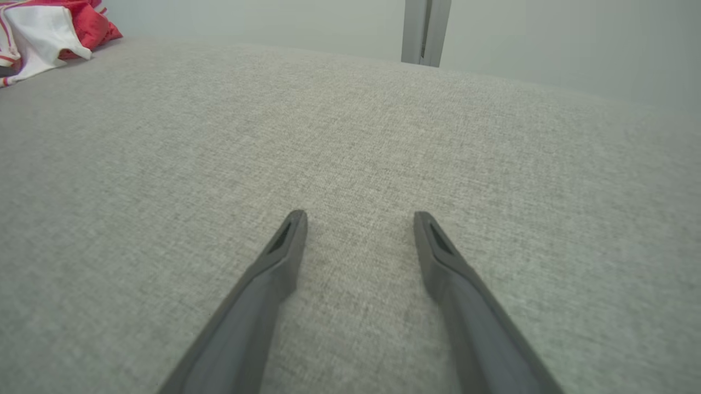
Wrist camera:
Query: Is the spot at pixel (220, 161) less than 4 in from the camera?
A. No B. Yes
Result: A
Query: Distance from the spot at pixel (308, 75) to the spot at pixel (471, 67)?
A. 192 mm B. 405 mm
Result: B
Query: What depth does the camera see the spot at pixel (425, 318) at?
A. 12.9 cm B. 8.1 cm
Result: B
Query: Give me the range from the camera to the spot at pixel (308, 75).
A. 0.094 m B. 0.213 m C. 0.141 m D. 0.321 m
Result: B
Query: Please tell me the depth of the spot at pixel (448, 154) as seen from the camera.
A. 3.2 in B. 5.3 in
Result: B
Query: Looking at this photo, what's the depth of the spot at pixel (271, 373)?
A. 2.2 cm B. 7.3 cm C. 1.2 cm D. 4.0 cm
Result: B
